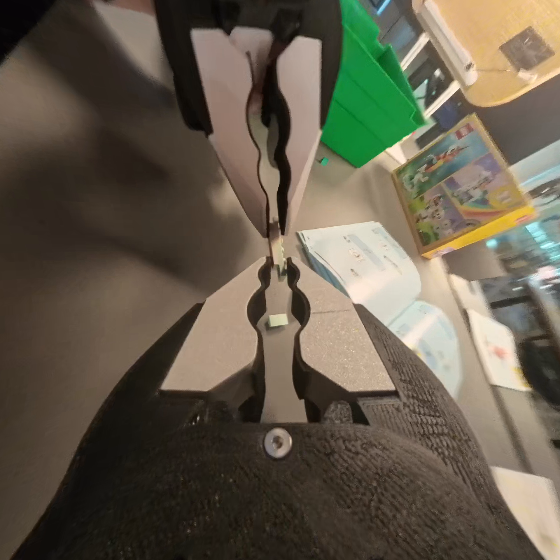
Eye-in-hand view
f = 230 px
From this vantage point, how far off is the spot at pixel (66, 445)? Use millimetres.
95

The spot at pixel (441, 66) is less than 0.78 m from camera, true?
no

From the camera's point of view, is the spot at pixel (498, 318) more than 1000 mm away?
yes

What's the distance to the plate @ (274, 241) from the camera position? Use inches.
5.9

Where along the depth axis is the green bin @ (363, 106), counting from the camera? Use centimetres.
29.0

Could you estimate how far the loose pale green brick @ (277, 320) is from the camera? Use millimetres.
172

